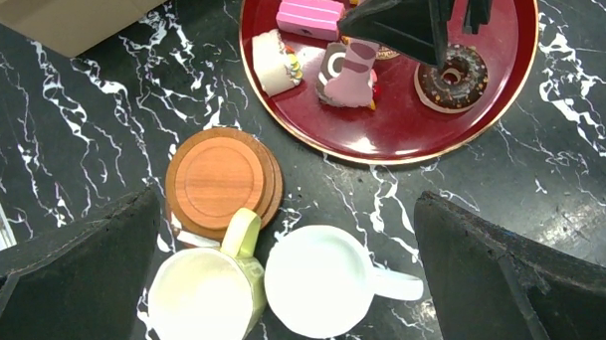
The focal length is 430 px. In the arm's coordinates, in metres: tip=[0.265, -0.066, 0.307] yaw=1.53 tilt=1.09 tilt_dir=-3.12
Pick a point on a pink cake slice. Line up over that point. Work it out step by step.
Pink cake slice: pixel (309, 16)
Going straight down, the gripper lands at: (321, 221)
Offset right in the image ≈ -0.009 m
Offset up in the image ≈ 0.209 m
Image right, in the arm's axes = (cos(yaw), sin(yaw)) = (cos(1.53), sin(1.53)) = (0.041, 0.999)
Image up, in the arm's axes = (-sin(yaw), cos(yaw)) = (-0.999, 0.041)
Move = offset right × image right + offset up × image up = -0.009 × (0.041, 0.999) + 0.209 × (-0.999, 0.041) = (-0.209, 0.000) m
Goal = tip + move = (0.265, -0.066) + (-0.209, 0.000) = (0.056, -0.066) m
Distance to move = √((-0.209)² + 0.000²) = 0.209 m
Lined up to begin with (within 0.02 m)? 0.209 ≥ 0.02, so no
